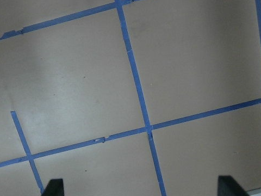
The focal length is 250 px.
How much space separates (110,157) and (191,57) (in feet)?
0.830

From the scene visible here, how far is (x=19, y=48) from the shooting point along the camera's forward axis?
44.8cm

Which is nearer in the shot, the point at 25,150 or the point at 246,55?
the point at 246,55

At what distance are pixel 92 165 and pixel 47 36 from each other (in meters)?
0.266

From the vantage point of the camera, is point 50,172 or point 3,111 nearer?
point 3,111

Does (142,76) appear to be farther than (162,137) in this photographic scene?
No

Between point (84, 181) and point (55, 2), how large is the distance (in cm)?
35.3

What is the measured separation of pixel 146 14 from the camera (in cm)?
44.2

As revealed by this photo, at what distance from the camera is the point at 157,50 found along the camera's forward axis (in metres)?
0.459

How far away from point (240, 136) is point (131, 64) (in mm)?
263

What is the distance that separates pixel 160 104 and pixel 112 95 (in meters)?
0.094

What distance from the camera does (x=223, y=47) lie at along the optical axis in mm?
462

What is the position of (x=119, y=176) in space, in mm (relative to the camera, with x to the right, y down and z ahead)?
(-23, 161, 524)

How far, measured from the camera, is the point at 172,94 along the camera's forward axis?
0.482 m

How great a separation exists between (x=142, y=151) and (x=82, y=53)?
8.94 inches

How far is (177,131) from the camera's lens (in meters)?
0.503

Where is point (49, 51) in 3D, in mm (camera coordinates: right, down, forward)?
(-148, -85, 452)

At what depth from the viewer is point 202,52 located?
18.24 inches

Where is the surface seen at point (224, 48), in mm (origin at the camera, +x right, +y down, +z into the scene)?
(171, -91, 463)

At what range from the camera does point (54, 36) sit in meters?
0.445

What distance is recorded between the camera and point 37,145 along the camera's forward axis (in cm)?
49.8
